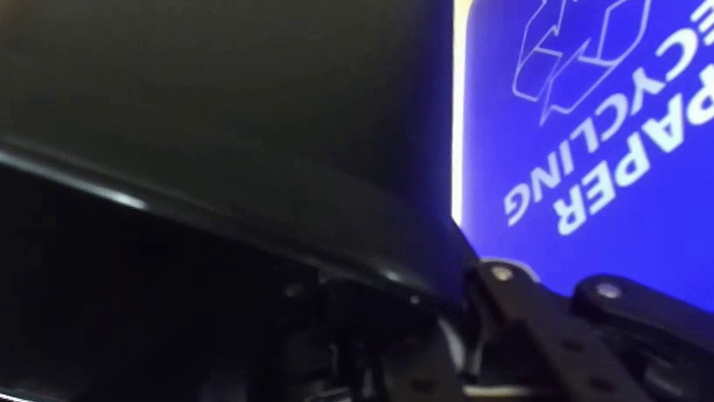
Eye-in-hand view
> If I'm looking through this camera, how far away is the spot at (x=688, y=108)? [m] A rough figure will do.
I'd estimate 0.20 m.
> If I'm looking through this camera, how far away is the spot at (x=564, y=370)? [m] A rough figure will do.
I'd estimate 0.10 m.
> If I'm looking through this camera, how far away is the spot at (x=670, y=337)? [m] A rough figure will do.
I'd estimate 0.11 m.
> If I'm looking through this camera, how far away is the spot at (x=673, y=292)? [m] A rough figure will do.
I'd estimate 0.18 m.
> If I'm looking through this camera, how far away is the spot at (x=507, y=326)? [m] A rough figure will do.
I'd estimate 0.11 m.
